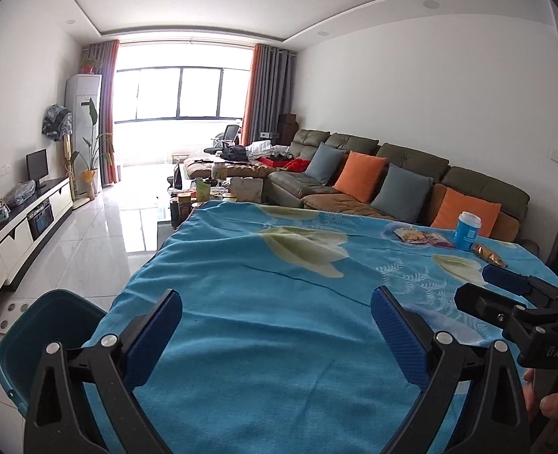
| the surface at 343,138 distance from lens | 2.29 m |
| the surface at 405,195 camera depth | 1.44 m |
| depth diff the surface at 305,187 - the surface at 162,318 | 1.85 m |
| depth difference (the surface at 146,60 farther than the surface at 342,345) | 2.62 m |
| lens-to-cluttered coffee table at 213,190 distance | 1.21 m |
